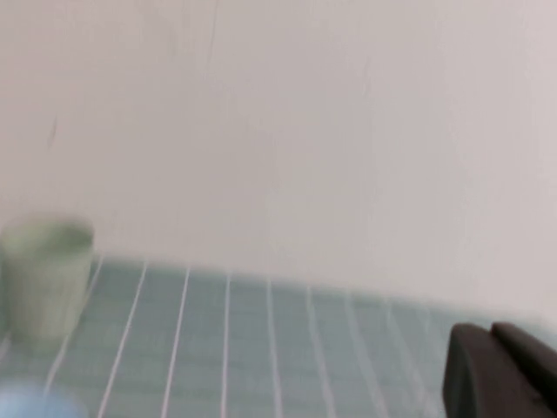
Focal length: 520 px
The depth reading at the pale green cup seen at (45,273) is 440 mm.
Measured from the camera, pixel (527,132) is 621 mm away.
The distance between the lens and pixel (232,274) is 660 mm.
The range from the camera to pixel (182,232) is 633 mm.
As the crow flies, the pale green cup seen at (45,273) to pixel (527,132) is 540 mm.
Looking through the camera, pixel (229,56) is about 553 mm away.
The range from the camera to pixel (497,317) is 712 mm.
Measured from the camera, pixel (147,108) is 570 mm away.
